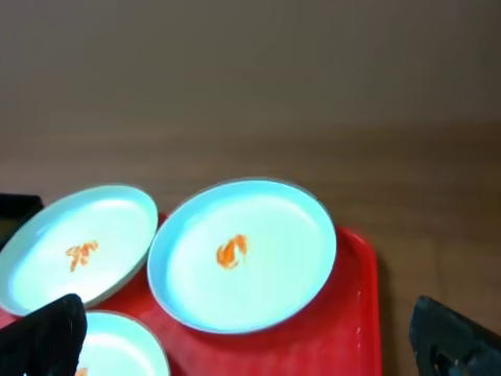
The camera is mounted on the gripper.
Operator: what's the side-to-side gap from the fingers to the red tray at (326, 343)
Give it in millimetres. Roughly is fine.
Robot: 62 millimeters right
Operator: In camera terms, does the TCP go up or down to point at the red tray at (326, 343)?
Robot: down
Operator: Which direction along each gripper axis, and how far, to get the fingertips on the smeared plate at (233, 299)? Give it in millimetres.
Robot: 14 millimeters left, 149 millimeters down and 166 millimeters forward
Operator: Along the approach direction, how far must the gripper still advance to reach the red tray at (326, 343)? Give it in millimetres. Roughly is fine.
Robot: 120 millimeters
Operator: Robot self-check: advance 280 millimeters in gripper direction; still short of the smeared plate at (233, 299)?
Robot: no
